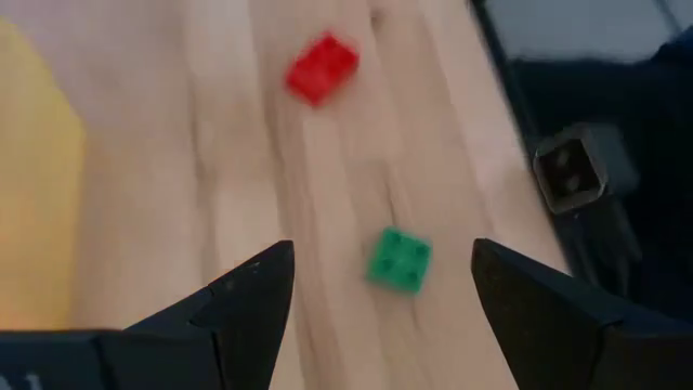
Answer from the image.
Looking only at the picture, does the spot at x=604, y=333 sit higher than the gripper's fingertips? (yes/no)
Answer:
No.
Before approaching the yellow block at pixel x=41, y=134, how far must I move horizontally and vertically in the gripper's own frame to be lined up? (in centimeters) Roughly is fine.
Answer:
Left: 16 centimeters / up: 3 centimeters.
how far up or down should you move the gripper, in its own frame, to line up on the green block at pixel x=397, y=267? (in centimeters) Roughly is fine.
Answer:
Down: 5 centimeters.
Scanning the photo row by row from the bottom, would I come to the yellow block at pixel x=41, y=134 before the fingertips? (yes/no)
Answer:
No.
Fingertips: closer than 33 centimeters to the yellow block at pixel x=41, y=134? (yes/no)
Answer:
Yes.
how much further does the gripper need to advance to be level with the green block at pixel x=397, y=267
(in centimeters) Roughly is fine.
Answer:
8 centimeters.
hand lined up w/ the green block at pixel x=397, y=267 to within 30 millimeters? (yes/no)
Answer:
No.
